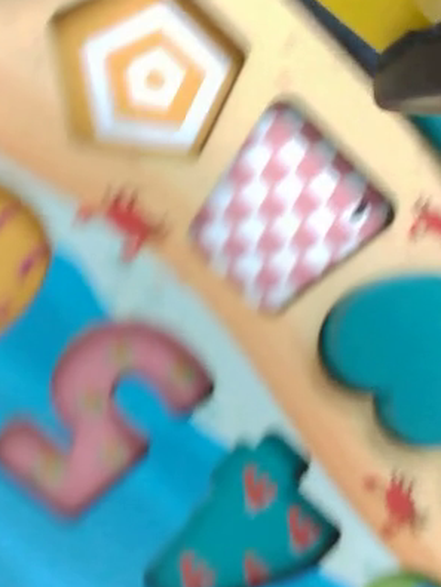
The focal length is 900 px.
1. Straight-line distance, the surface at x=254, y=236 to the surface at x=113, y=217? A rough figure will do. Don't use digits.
Three centimetres.
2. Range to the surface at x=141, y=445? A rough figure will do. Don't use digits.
Seventeen centimetres.
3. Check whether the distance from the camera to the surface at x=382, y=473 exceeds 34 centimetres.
No.
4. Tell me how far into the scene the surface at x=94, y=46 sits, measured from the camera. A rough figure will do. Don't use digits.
Seventeen centimetres.
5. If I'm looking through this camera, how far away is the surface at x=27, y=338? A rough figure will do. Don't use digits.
Sixteen centimetres.
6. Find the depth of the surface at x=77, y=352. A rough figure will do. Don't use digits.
Seventeen centimetres.
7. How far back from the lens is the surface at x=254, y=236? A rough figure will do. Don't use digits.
Eighteen centimetres.
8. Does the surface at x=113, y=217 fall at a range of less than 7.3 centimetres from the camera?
No.
